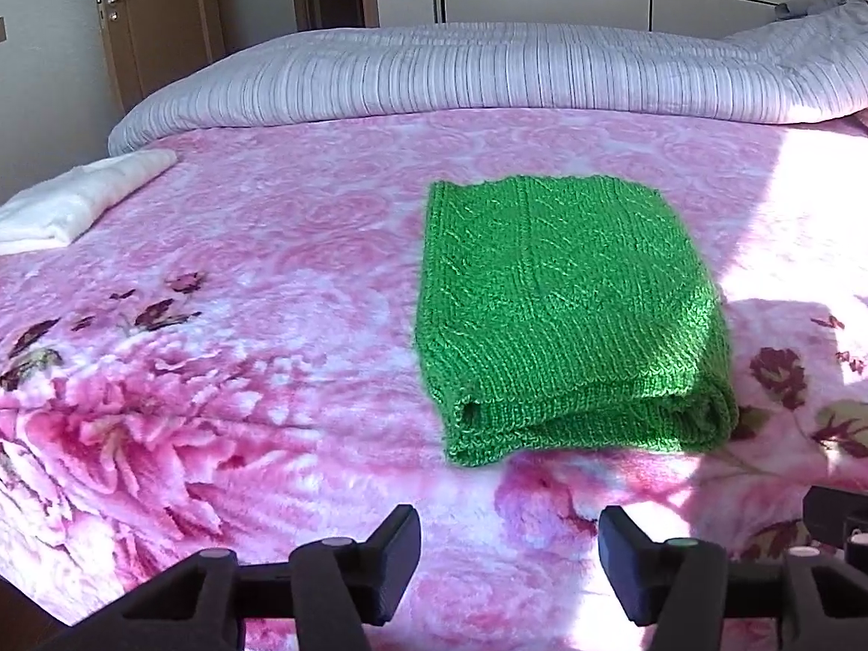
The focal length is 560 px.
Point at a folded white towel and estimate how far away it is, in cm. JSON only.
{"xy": [71, 210], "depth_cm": 52.4}
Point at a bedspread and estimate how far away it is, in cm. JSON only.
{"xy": [236, 323], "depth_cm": 37.7}
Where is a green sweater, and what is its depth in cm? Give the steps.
Location: (565, 308)
Opposite edges: (414, 326), (721, 306)
Span in the image = √((721 - 414)² + (326 - 306)²) = 308 px
True span ≈ 18.9 cm
Depth = focal length × true span / span in the image = 560 × 18.9 / 308 = 34.4 cm
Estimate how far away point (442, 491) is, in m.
0.277
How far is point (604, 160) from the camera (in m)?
0.679
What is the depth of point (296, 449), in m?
0.287
